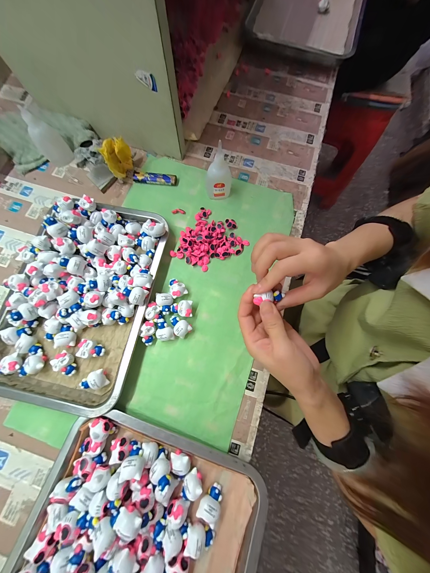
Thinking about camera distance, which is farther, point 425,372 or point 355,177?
point 355,177

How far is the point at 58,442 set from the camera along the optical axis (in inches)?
10.21

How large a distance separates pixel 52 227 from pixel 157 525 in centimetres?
40.5

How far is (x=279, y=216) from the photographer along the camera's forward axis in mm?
352

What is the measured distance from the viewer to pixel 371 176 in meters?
1.33

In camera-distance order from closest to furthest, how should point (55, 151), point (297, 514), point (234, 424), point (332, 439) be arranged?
point (332, 439) → point (234, 424) → point (55, 151) → point (297, 514)

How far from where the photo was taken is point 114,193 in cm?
36.3

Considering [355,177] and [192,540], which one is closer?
[192,540]

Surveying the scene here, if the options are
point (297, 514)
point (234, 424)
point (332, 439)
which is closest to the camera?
point (332, 439)

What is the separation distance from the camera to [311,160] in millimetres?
386

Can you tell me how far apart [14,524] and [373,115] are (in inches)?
55.53

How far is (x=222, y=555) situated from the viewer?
229 millimetres

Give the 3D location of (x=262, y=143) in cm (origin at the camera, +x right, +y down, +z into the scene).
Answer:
(9.8, -29.6, 39.8)

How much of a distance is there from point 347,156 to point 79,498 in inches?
72.41

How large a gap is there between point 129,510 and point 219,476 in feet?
0.36

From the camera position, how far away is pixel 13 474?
0.828 ft

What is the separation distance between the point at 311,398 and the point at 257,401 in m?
0.10

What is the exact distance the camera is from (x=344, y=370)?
0.29 meters

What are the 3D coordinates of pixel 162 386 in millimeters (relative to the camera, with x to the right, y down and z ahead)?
(-76, 144, 278)

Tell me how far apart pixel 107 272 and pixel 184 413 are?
0.24m

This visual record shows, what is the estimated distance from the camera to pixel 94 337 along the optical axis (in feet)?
0.95

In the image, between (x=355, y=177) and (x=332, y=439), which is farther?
(x=355, y=177)

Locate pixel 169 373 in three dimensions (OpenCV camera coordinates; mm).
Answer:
(-67, 127, 281)
